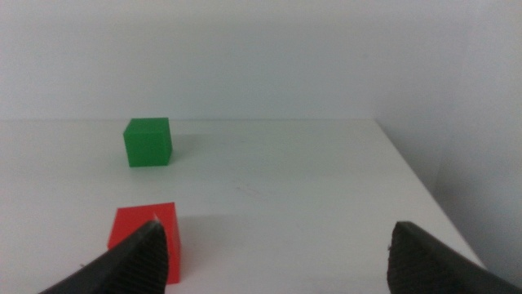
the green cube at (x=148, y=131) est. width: 2.3 inches
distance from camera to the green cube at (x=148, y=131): 19.4 inches
